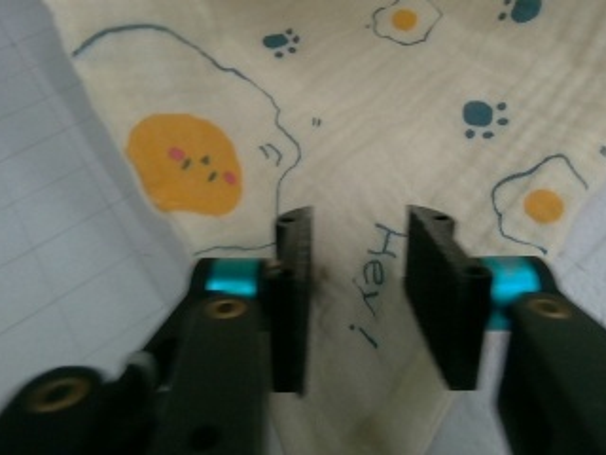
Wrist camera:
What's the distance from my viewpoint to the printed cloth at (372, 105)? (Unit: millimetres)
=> 141 mm
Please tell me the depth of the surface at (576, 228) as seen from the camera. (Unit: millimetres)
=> 115 mm
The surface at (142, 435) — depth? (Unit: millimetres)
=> 54 mm
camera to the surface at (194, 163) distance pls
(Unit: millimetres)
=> 117 mm
